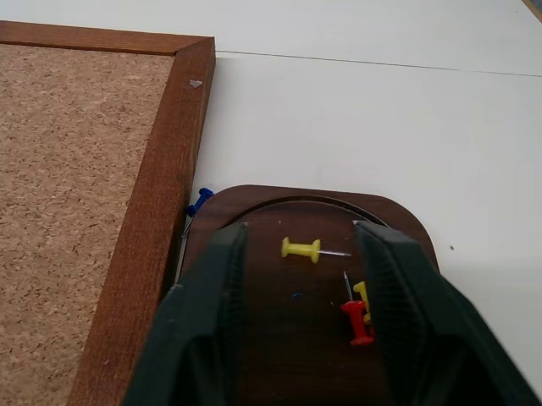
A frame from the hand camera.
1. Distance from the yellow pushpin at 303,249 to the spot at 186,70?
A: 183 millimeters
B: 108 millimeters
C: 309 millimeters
B
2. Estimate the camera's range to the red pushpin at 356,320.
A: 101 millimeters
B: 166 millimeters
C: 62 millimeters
A
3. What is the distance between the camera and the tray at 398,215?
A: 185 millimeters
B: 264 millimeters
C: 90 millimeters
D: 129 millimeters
D
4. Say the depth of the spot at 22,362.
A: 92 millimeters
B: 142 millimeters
A
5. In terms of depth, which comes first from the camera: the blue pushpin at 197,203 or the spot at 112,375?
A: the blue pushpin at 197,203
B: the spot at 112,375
B
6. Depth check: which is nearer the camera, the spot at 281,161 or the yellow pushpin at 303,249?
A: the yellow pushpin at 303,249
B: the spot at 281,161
A
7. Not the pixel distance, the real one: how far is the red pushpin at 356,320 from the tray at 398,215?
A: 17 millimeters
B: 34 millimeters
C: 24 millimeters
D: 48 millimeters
D
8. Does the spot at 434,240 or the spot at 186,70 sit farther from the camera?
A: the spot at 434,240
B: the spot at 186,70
B
